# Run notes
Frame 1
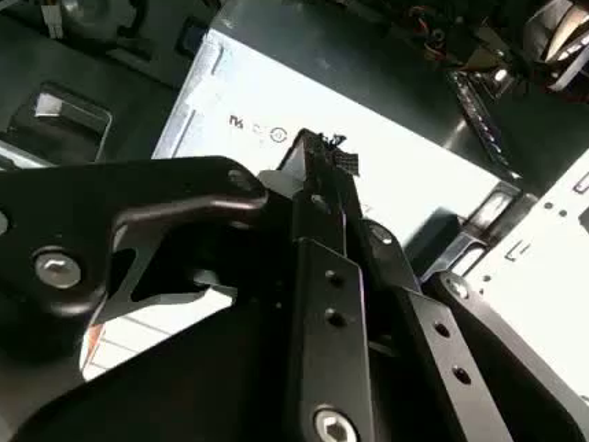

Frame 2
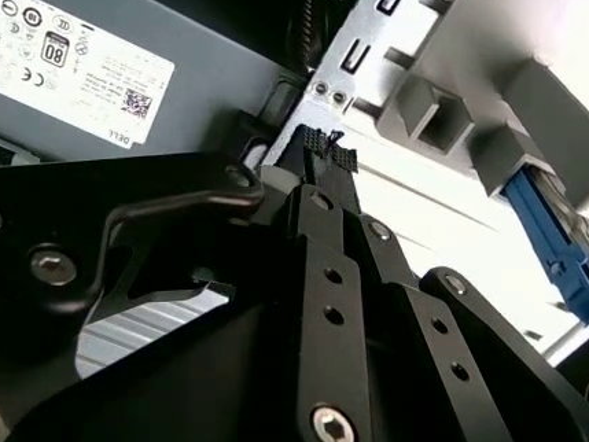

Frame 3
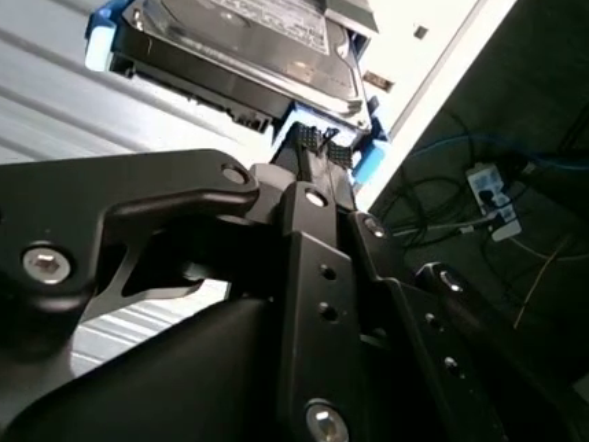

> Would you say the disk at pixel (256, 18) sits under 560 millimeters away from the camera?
yes
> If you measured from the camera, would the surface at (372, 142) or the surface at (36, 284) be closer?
the surface at (36, 284)
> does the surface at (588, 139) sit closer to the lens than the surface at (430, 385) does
no
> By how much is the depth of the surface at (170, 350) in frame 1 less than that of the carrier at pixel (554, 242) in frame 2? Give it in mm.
218 millimeters
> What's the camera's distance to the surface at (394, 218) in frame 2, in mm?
421 millimeters
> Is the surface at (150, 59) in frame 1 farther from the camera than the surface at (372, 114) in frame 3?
yes
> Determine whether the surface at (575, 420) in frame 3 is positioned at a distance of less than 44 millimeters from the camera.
no
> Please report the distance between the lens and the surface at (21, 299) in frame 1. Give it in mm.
65 millimeters
